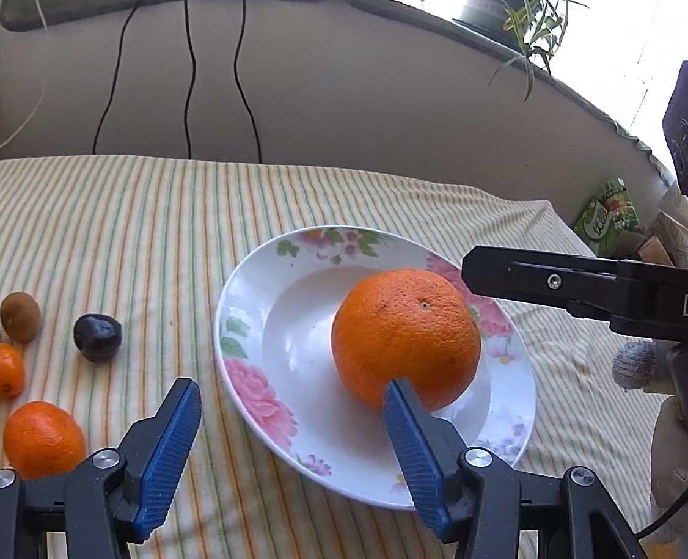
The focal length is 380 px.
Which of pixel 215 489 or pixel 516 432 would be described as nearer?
pixel 215 489

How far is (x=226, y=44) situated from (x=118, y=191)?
0.24 metres

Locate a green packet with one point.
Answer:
[608, 215]

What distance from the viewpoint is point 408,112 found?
500 mm

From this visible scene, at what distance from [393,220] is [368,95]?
0.24m

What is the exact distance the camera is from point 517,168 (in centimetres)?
63.2

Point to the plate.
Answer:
(251, 310)

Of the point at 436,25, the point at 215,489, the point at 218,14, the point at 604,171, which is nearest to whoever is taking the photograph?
the point at 215,489

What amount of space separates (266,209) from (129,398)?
181mm

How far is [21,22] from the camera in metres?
0.23

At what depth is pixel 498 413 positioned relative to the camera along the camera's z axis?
0.591ft

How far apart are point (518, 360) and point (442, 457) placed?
0.493 feet

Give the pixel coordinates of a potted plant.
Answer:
(501, 4)

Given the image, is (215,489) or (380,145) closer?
(215,489)

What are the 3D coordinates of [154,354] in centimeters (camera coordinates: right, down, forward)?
(-9.6, 3.9, 17.1)

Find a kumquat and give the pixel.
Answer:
[3,369]

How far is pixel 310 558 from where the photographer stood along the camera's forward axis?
0.12 metres

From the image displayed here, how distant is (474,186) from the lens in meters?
0.63

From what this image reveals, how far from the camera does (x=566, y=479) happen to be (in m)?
0.07

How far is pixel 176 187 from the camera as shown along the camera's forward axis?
273 mm

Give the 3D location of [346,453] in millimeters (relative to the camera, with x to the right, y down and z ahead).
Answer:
(3, 73, 145)

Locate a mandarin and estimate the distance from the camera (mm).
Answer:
(43, 438), 93 mm
